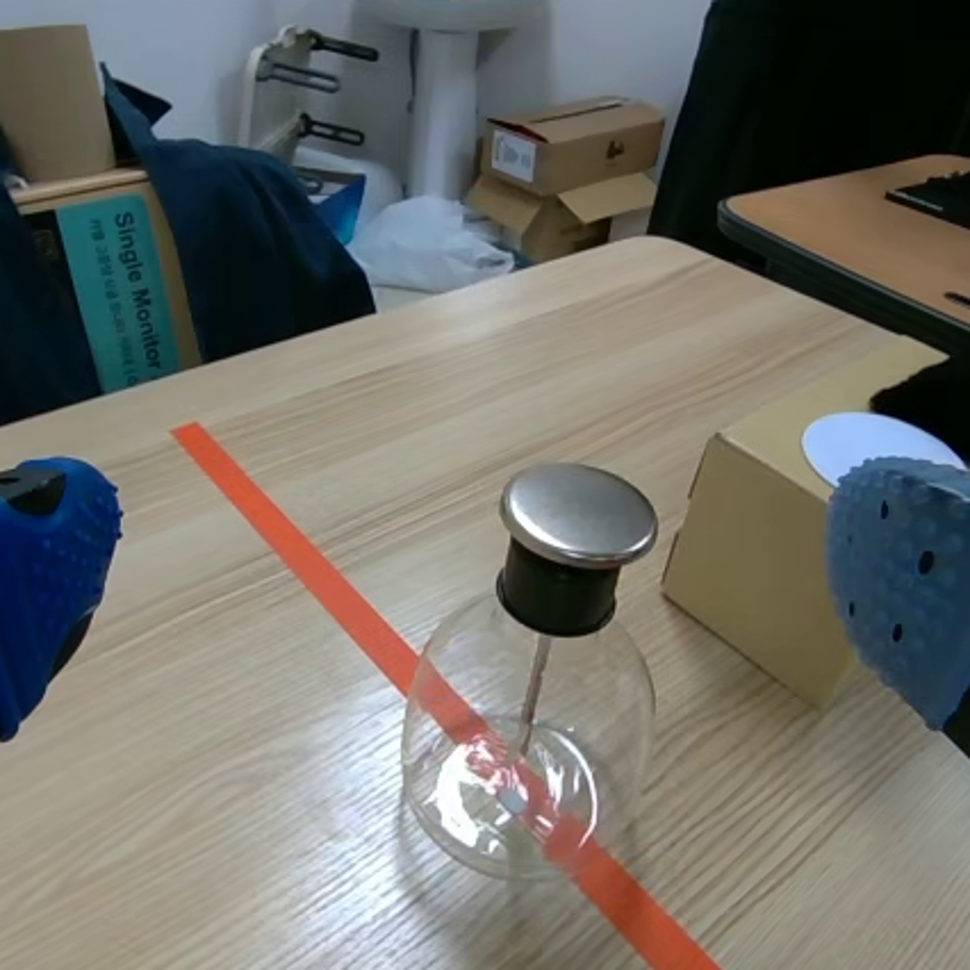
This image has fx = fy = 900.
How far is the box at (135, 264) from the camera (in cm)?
63.5
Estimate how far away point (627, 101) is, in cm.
264.3
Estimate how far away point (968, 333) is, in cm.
71.6
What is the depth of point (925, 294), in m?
0.770
